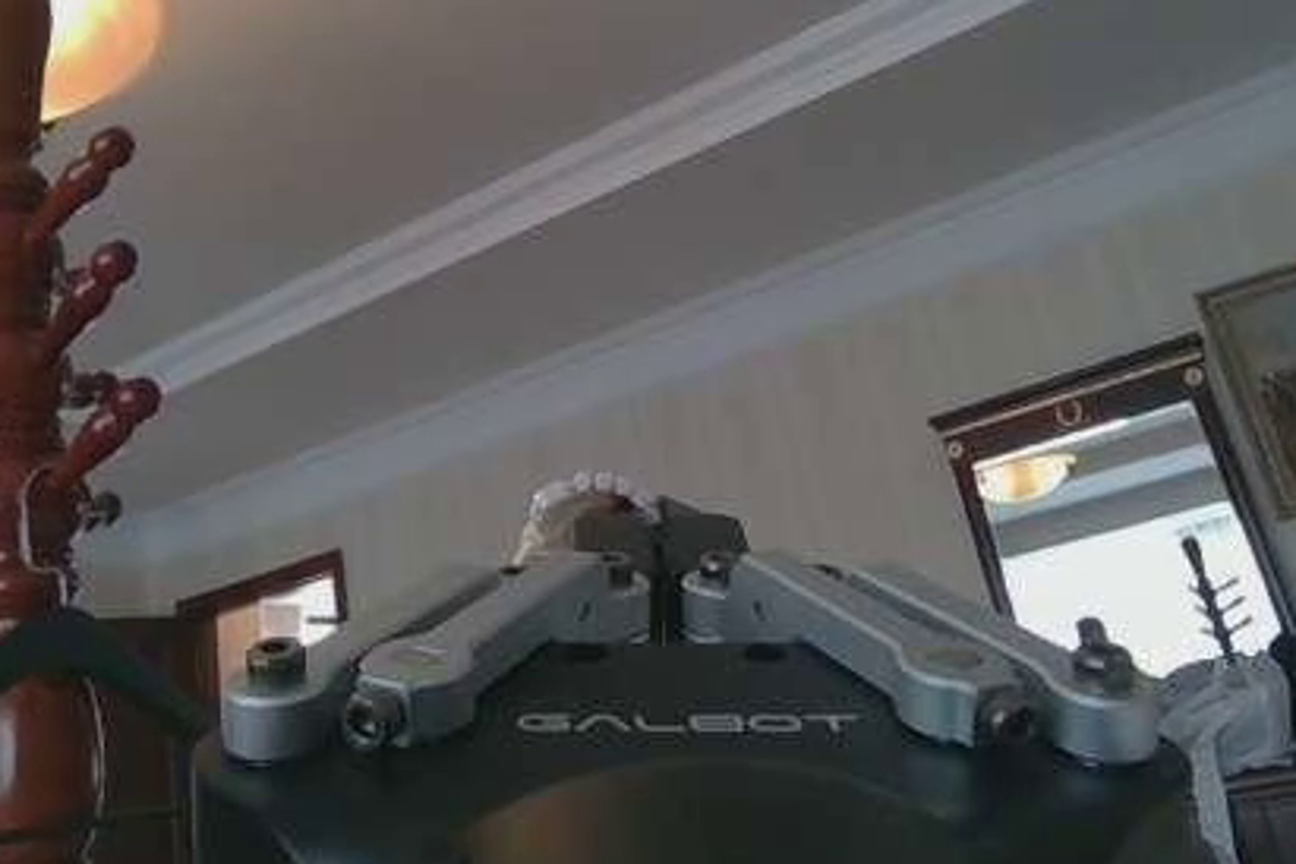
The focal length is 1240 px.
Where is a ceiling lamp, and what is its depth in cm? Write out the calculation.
Pixel: (1016, 480)
Edge pixels: (977, 488), (1071, 472)
Apparent size = sqrt((1071 - 977)^2 + (488 - 472)^2) = 95 px
Physical size: about 24.9 cm
Distance = focal length * physical size / apparent size = 1240 * 24.9 / 95 = 325.0 cm
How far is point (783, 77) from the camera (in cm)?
298.3
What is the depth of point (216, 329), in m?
3.898
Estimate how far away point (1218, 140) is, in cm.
335.3
